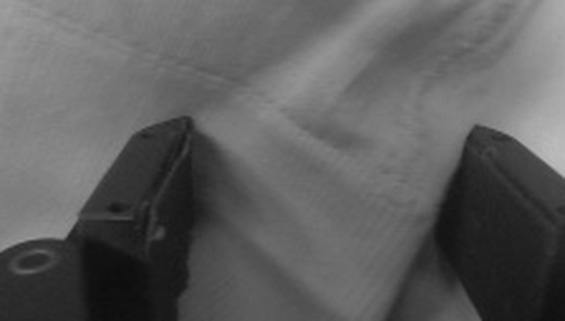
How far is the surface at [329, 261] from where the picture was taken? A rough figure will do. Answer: Around 9 cm
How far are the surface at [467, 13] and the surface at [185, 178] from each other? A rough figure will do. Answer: Around 6 cm
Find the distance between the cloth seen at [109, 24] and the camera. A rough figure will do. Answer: Around 11 cm
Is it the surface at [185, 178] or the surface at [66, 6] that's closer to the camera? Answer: The surface at [185, 178]
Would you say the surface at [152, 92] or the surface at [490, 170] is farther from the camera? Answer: The surface at [152, 92]
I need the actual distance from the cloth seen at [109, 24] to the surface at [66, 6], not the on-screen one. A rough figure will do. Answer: Around 1 cm
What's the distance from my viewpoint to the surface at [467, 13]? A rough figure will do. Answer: Around 10 cm
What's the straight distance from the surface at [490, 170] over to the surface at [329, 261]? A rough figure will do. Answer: Around 3 cm
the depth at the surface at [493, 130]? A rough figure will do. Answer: Around 10 cm
